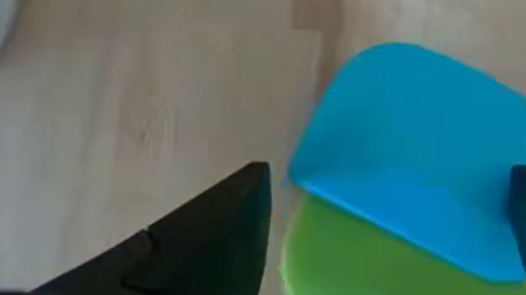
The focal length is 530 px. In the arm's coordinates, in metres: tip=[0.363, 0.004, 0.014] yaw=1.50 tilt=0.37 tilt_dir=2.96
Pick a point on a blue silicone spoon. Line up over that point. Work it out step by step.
Blue silicone spoon: pixel (438, 163)
Going straight down, the gripper lands at: (392, 185)
Offset right in the picture ≈ 0.009 m
Offset up in the picture ≈ 0.005 m
Picture right, in the arm's axes = (cos(yaw), sin(yaw)) = (cos(1.50), sin(1.50)) = (0.071, 0.997)
Picture up, in the arm's axes = (-sin(yaw), cos(yaw)) = (-0.997, 0.071)
Move = offset right × picture right + offset up × picture up = 0.009 × (0.071, 0.997) + 0.005 × (-0.997, 0.071) = (-0.004, 0.009) m
New position = tip + move = (0.363, 0.004) + (-0.004, 0.009) = (0.359, 0.013) m
Distance to move = √((-0.004)² + 0.009²) = 0.010 m
Already lined up (within 0.02 m)? 0.010 < 0.02, so yes
